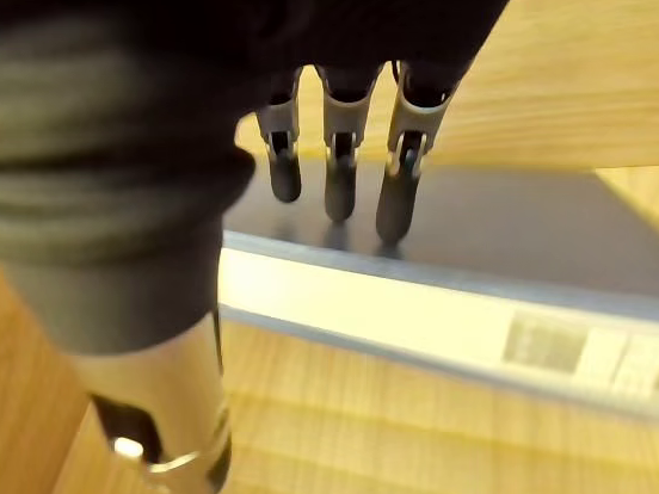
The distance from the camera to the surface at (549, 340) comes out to five inches.
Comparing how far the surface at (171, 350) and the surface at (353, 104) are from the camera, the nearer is the surface at (171, 350).
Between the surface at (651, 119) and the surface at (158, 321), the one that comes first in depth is the surface at (158, 321).
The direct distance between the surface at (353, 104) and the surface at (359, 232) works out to two inches.
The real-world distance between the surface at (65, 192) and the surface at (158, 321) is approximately one inch.
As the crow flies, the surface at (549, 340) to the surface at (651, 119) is nine inches.
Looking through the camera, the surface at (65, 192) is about two inches away.
